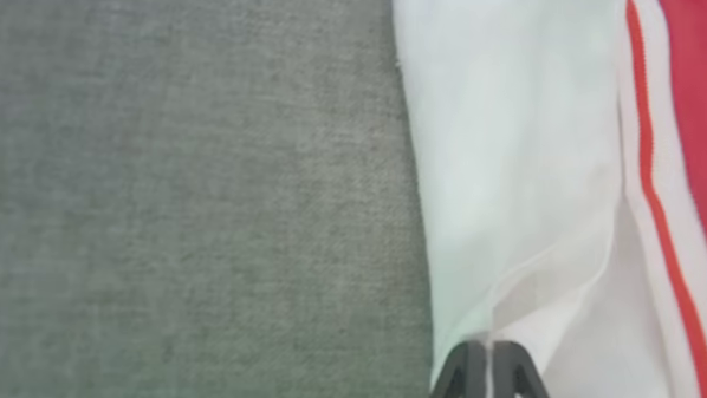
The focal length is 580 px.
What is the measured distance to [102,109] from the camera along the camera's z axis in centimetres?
15.1

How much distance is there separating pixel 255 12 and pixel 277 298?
76 millimetres

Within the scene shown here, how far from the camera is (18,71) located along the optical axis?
6.02 inches

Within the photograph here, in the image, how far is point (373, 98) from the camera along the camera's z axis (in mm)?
160

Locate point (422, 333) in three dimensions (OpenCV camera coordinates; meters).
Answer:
(0.016, 0.032, 0.139)

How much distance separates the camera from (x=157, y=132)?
150 millimetres

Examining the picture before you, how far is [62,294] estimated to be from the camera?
5.30 inches

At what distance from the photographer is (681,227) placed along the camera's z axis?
0.14 metres

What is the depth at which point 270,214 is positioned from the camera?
0.14 metres

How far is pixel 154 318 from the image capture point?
0.441 ft

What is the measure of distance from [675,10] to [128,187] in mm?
156

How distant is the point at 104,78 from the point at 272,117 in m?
0.04

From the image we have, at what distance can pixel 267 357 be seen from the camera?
0.13 metres

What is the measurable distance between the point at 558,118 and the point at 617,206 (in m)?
0.03

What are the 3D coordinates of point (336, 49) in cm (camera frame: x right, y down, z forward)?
(-0.4, -4.0, 16.5)

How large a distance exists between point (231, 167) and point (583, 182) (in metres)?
0.08

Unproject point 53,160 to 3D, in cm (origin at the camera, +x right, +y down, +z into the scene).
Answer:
(-6.4, -0.8, 14.6)

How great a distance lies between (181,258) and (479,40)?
89mm
